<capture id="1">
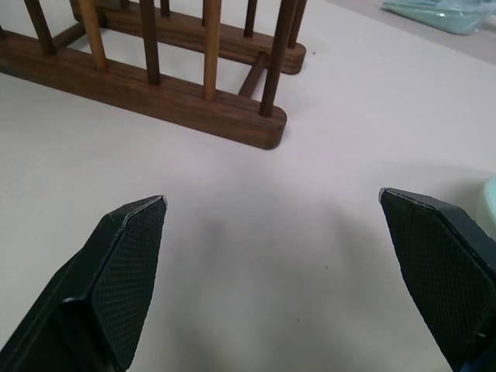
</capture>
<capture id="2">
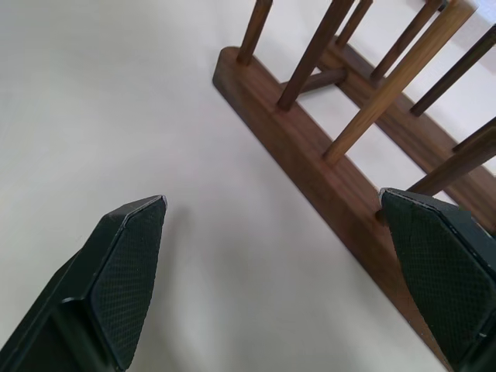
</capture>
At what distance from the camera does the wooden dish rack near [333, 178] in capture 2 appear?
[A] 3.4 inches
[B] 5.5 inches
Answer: B
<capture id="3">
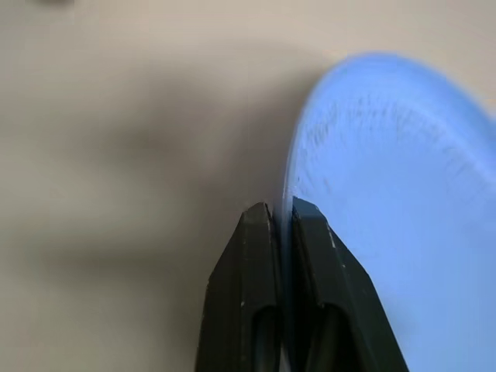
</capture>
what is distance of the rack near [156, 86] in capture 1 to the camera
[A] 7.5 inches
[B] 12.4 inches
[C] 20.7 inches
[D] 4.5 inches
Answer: A
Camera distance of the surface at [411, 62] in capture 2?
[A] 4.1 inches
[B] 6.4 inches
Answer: A
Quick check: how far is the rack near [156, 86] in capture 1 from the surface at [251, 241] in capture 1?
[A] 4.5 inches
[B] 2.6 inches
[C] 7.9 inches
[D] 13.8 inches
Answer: A
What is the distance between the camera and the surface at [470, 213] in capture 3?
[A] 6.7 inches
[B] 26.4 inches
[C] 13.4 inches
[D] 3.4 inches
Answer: A
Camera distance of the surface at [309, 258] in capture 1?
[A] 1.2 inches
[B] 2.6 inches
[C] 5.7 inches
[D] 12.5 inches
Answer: C
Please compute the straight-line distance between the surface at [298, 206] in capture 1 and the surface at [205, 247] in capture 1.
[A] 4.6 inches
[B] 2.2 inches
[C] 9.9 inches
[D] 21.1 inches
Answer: B
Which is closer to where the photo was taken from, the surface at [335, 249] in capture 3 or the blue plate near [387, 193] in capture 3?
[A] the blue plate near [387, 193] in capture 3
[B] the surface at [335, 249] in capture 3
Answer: B
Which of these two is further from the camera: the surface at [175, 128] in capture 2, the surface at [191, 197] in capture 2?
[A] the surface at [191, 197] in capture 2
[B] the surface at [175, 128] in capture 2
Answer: B
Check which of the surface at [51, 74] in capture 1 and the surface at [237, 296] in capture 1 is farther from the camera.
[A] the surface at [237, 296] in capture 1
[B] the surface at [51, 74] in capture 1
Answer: B
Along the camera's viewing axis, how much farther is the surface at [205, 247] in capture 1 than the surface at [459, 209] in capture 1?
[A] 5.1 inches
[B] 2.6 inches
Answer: B
